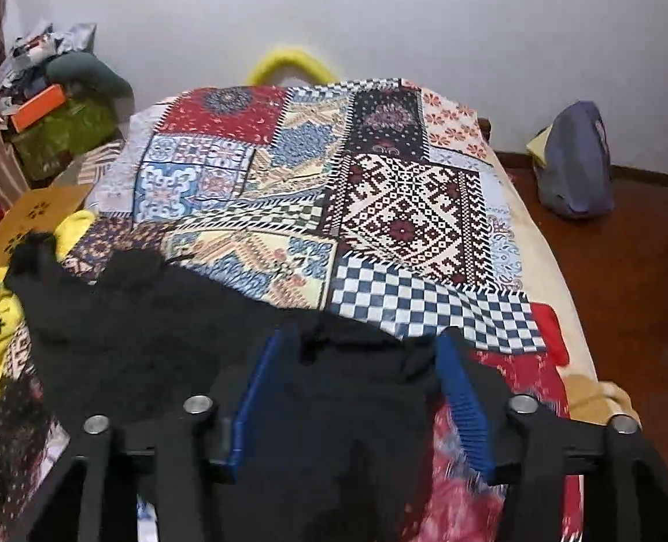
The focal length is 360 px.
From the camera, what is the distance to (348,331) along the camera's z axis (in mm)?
332

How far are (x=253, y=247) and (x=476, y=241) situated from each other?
296 millimetres

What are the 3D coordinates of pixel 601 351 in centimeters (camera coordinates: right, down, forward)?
(76.7, 25.1, 80.4)

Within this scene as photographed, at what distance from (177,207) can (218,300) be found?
0.301m

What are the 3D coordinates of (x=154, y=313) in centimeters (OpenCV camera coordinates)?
(-19.4, 4.8, 35.1)

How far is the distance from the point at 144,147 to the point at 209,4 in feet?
3.197

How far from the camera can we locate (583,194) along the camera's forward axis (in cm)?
105.4

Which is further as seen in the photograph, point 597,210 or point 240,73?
point 240,73

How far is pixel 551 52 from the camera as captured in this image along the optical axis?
99.2cm

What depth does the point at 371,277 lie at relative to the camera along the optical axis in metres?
0.393

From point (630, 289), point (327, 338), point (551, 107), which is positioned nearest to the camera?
point (327, 338)

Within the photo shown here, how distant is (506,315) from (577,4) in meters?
1.314

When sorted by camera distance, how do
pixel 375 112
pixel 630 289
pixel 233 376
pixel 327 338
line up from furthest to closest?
pixel 630 289 → pixel 375 112 → pixel 327 338 → pixel 233 376

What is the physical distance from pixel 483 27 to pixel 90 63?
1674mm

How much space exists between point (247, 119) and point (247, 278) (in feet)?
1.358

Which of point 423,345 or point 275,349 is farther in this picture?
point 423,345

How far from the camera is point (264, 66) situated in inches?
49.65

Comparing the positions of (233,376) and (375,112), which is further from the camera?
(375,112)

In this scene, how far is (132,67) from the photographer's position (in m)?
1.319

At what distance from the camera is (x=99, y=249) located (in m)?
0.549

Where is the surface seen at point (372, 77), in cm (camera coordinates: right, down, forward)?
(14.5, -76.3, 125.2)

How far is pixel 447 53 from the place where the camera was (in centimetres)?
111.7

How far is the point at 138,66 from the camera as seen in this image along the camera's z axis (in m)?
1.317
